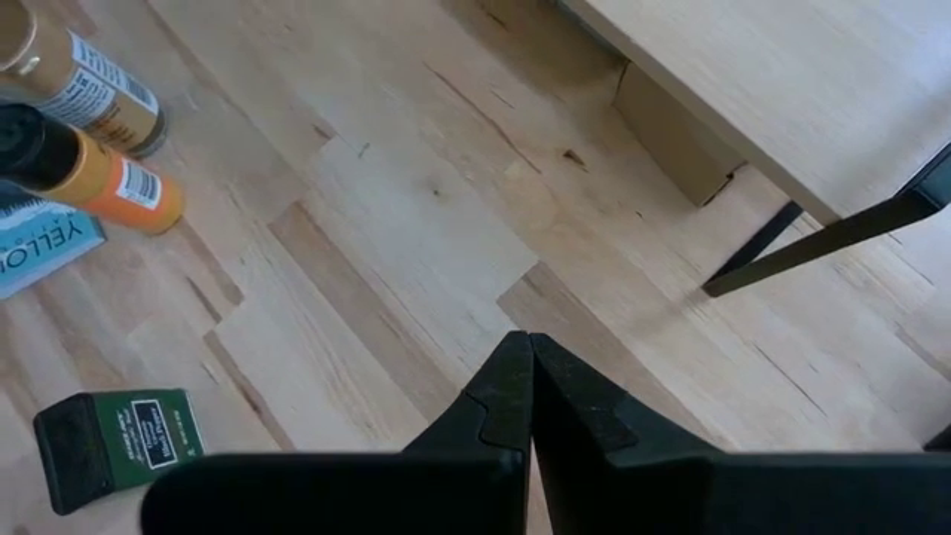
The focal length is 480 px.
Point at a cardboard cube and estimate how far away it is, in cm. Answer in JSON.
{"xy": [676, 141], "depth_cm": 31.4}
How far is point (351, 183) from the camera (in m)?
0.363
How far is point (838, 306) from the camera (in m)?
0.317
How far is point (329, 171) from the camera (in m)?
0.367
